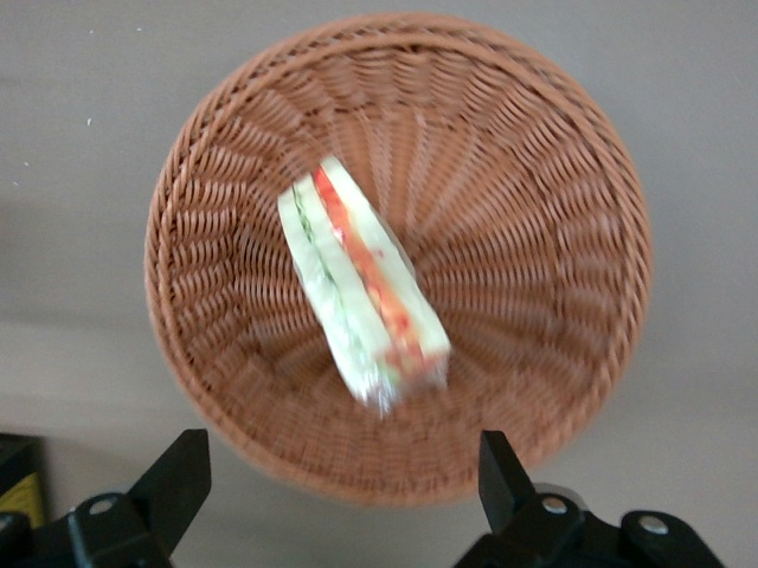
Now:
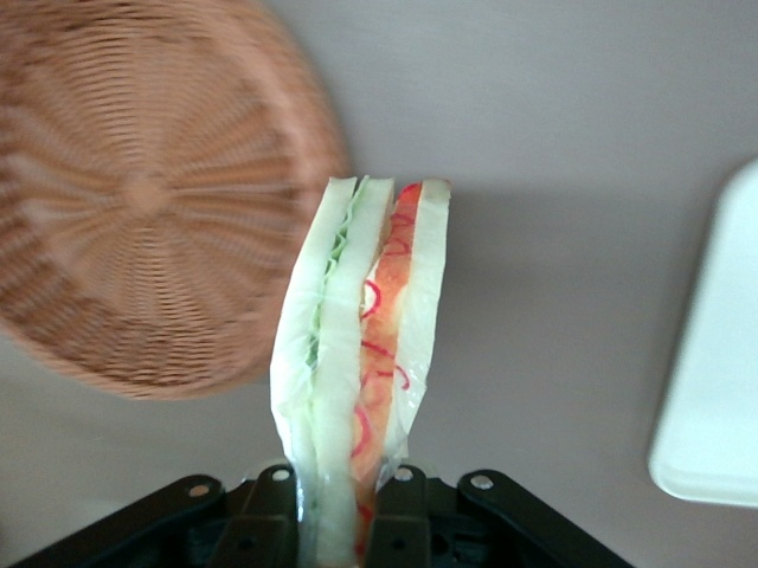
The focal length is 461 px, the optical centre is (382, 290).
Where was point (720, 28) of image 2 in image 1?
out of view
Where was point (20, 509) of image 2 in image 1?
out of view
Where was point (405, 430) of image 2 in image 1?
moved
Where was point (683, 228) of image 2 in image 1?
out of view
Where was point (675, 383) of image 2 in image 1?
out of view
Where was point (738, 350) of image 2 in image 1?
out of view
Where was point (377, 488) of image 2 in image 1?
moved
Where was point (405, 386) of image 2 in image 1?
moved
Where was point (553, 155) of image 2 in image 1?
out of view
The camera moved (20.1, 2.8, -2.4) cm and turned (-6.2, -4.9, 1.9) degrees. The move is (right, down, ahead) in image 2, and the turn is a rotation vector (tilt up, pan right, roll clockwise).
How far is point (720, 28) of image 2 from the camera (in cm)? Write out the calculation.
In image 1: out of view, so can't triangulate
Depth by eye ≈ 26.3 cm
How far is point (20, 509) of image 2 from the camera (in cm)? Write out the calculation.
In image 1: out of view, so can't triangulate
Depth by eye ≈ 48.6 cm
